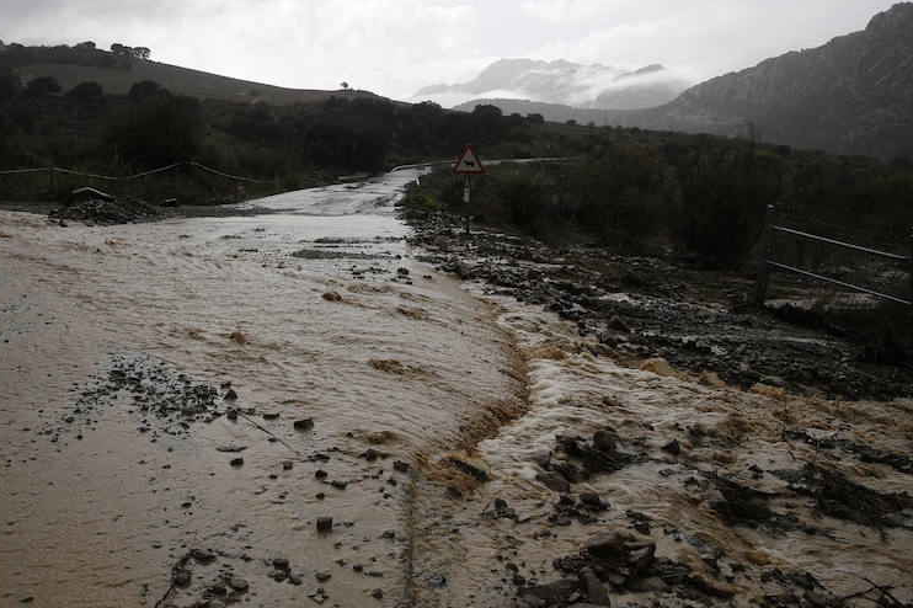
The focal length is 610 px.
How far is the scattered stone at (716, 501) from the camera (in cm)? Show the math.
Edges: (709, 487), (731, 520)
Real size: about 20.3 cm
Apparent size = sqrt((731 - 709)^2 + (520 - 487)^2) = 40 px
Distance from the camera = focal length * real size / apparent size = 610 * 20.3 / 40 = 309.6 cm
